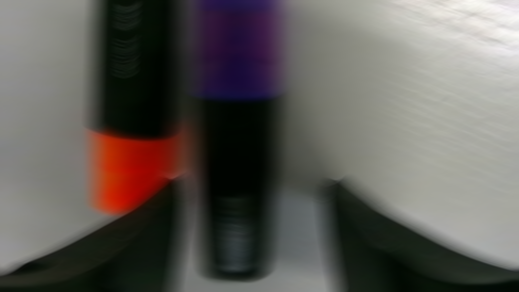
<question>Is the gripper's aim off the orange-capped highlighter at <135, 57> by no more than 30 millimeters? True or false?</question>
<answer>false</answer>
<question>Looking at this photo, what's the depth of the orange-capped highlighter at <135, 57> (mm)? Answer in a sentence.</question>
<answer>Along the camera's viewing axis, the orange-capped highlighter at <135, 57> is 130 millimeters out.</answer>
